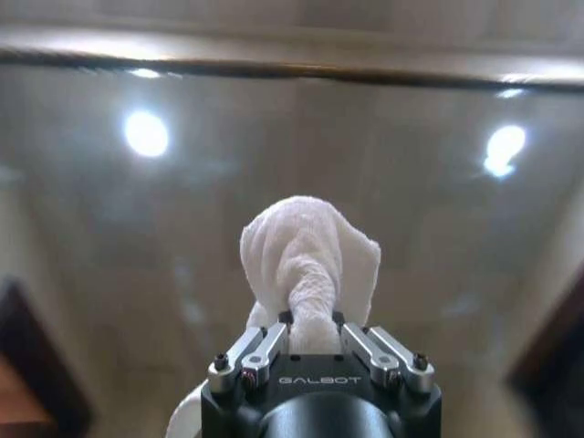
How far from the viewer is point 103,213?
3.844 ft

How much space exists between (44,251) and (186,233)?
0.566 meters

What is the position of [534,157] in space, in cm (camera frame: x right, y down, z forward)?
(93.0, -19.0, 115.2)

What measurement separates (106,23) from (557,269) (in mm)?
1862

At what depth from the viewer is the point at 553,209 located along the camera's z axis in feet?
4.188

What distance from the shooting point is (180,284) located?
1.369m

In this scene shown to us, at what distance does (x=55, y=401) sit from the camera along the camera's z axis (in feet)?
4.428

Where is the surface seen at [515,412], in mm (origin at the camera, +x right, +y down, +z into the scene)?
(1114, 727, 1496)

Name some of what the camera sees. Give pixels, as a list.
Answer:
- towel (310, 260)

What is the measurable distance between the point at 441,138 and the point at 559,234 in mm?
693

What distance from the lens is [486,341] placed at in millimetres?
1692

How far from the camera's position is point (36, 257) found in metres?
1.152

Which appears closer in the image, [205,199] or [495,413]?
[205,199]

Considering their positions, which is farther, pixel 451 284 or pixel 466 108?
pixel 451 284

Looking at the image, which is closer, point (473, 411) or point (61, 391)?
point (61, 391)

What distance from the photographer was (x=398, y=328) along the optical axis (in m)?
1.603

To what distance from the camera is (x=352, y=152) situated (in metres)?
1.097

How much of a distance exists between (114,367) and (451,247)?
182.7 cm
